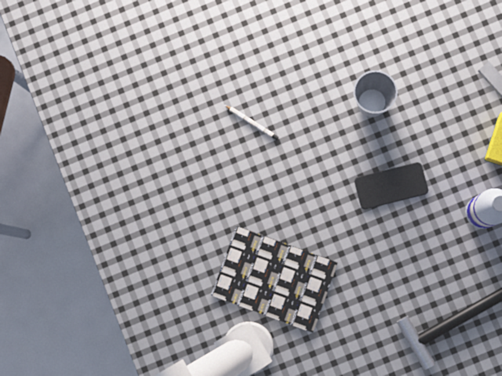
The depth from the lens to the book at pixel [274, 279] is 1.90 metres.
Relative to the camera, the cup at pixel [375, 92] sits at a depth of 1.94 metres.
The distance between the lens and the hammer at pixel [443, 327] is 1.85 metres.
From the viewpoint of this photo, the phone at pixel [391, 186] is 1.91 metres away.
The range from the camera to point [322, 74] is 1.96 metres.
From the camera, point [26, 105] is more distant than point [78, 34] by 0.66 metres.
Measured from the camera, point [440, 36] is 1.95 metres away.
